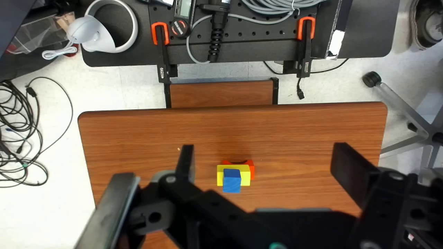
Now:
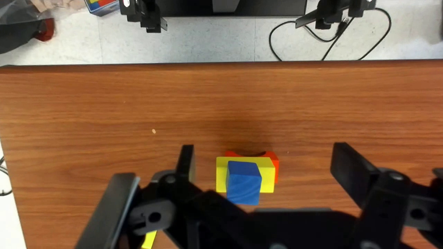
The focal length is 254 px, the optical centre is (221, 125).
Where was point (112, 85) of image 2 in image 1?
[153, 122]
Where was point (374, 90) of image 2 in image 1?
[312, 122]
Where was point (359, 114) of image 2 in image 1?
[304, 136]
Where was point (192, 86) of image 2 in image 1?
[201, 122]
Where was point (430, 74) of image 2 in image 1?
[345, 113]
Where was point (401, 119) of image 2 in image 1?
[330, 139]
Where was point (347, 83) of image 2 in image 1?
[295, 119]
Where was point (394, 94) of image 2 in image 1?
[324, 125]
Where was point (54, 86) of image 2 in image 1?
[118, 124]
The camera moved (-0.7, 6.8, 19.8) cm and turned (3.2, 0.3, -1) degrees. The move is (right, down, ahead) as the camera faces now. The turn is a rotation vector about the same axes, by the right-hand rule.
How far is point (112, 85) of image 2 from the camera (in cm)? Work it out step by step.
Match in image 1: (153, 122)
Lens distortion: small
With the camera's turn undone = (153, 122) rotated by (-3.2, -0.3, 1) degrees = (151, 135)
Shift in y = 135 - 85 = 50 px
Pixels from centre = 135 - 125 = 10 px
Depth = (focal length * move down - pixels from centre * move ahead) / shift = (254 * 6.8 - 10 * 19.8) / 50 = (1727.2 - 198) / 50 = 1529.2 / 50 = 30.6 cm
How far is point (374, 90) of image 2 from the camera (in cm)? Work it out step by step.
Match in image 1: (312, 122)
Lens distortion: small
With the camera's turn undone = (312, 122) rotated by (-3.2, -0.3, 1) degrees = (311, 138)
Shift in x = 311 - 374 = -63 px
Pixels from centre = 311 - 221 = 90 px
Depth = (focal length * move right - pixels from centre * move ahead) / shift = (254 * (-0.7) - 90 * 19.8) / (-63) = (-177.8 - 1782) / (-63) = -1959.8 / (-63) = 31.1 cm
